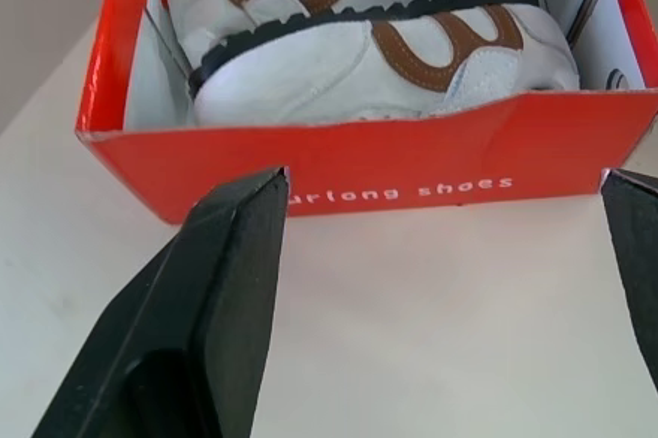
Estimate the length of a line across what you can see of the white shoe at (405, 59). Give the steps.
Actual size ≈ 14.8 cm
Edges: (193, 94), (562, 34)
Apparent size = sqrt((562 - 193)^2 + (94 - 34)^2) = 374 px
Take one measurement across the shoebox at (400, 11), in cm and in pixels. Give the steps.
Actual size ≈ 18.5 cm
Edges: (102, 11), (646, 11)
Apparent size = 646 - 102 = 544 px
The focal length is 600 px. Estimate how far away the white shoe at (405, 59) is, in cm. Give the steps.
Depth = focal length * actual size / apparent size = 600 * 14.8 / 374 = 23.7 cm
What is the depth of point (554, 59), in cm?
23.2
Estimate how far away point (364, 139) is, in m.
0.18
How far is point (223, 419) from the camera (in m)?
0.07
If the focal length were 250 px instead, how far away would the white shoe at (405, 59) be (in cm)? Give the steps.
Depth = focal length * actual size / apparent size = 250 * 14.8 / 374 = 9.9 cm
